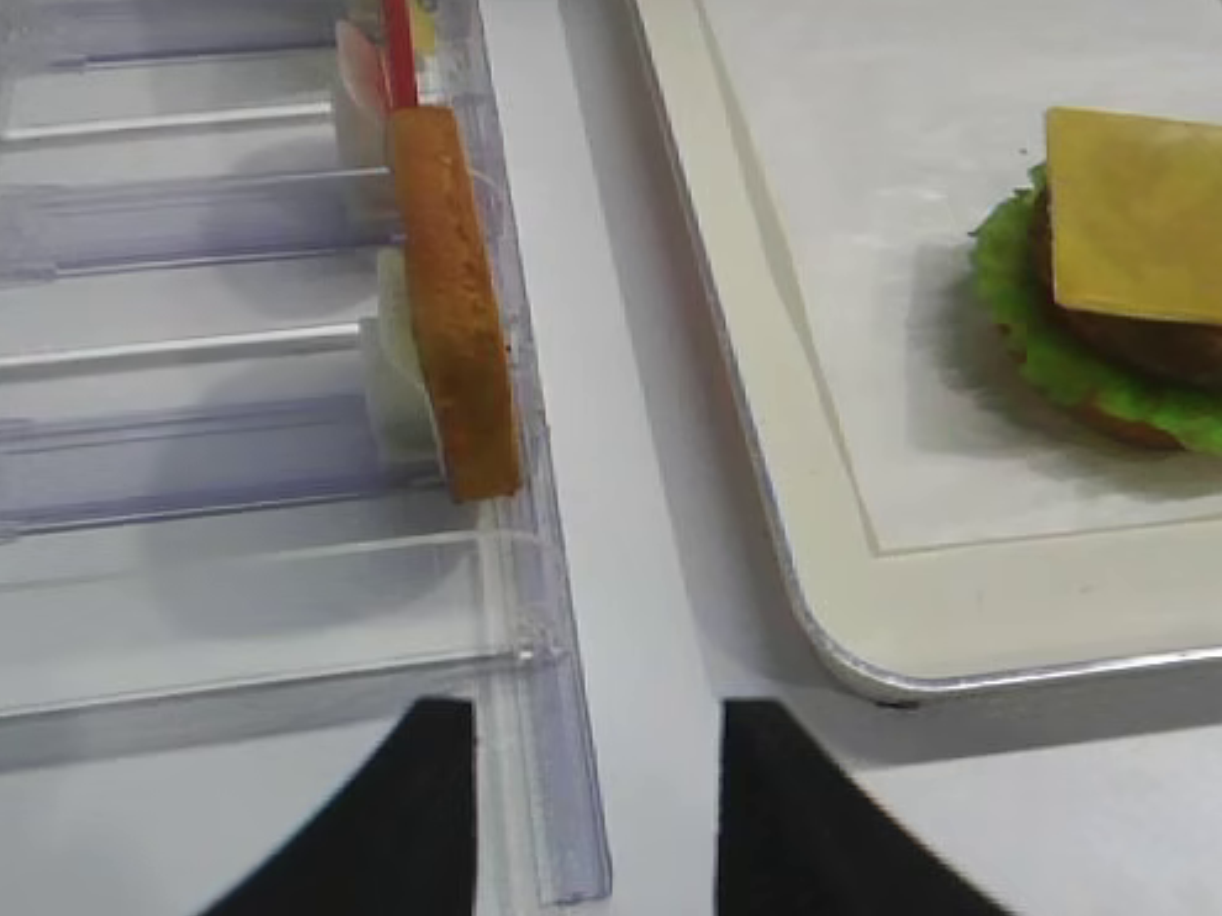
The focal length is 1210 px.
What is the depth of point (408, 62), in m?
0.343
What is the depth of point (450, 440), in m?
0.286
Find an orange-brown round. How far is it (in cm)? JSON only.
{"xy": [450, 302], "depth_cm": 26.4}
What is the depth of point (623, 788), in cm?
29.5
